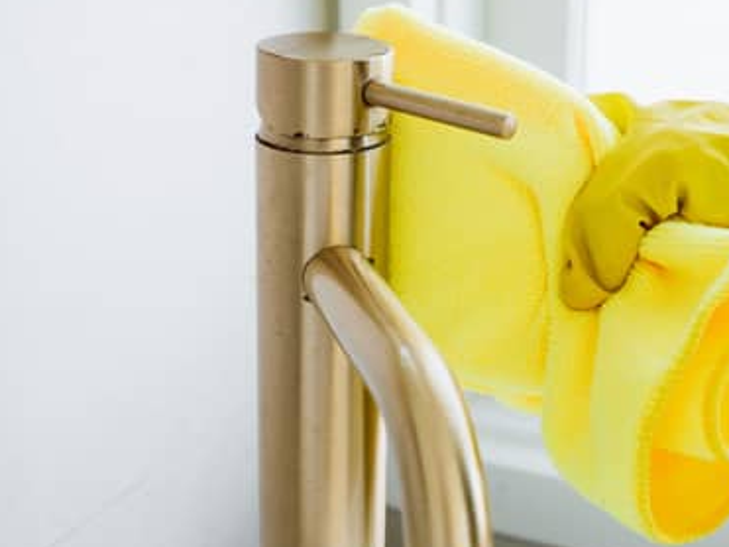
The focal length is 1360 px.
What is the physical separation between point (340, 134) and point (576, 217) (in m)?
0.10

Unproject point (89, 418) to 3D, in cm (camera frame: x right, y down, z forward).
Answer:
(-13, 7, 67)

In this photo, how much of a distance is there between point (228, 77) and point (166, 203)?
8 cm

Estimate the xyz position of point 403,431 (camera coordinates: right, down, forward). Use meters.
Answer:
(0.01, 0.05, 0.44)

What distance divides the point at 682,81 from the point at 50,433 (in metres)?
0.49

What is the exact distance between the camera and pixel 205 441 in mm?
763

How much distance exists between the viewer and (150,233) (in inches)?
27.3

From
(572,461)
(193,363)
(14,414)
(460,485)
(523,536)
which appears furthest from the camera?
(523,536)

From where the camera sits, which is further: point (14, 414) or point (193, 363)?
point (193, 363)

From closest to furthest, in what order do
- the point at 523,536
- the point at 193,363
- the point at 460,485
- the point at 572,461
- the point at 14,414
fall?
the point at 460,485 < the point at 572,461 < the point at 14,414 < the point at 193,363 < the point at 523,536

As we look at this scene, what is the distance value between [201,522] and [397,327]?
1.17 feet

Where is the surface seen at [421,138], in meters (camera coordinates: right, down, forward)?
(0.02, -0.05, 0.53)

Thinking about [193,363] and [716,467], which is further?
[193,363]

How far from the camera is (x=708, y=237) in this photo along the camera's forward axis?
48 cm

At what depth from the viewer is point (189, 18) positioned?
695mm

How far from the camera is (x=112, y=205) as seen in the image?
663 millimetres

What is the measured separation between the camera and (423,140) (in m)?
0.53

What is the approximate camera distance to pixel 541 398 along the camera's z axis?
1.84ft

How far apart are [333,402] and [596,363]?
100 millimetres

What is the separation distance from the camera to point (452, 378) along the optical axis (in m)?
0.45

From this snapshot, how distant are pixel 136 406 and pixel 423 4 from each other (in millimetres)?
310

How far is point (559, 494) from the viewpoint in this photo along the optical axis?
2.87ft

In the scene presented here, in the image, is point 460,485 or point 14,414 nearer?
point 460,485
